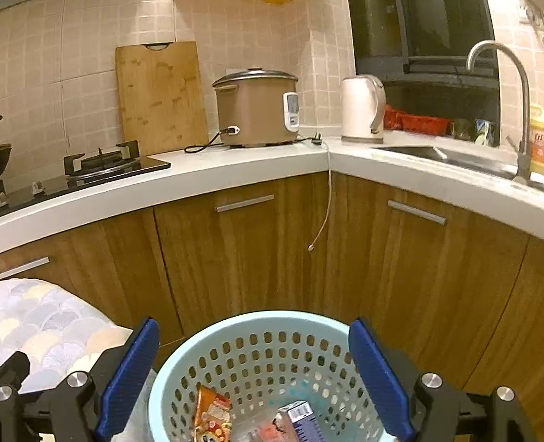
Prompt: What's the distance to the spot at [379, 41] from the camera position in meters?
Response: Roughly 1.121m from the viewpoint.

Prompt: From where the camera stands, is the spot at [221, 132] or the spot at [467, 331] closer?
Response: Looks like the spot at [467, 331].

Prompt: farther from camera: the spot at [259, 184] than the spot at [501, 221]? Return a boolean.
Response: True

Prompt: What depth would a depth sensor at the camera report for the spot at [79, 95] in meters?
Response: 0.791m or so.

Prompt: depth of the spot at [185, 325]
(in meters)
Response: Depth: 0.634m.

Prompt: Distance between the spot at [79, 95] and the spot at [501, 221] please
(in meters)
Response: That's roughly 1.245m.

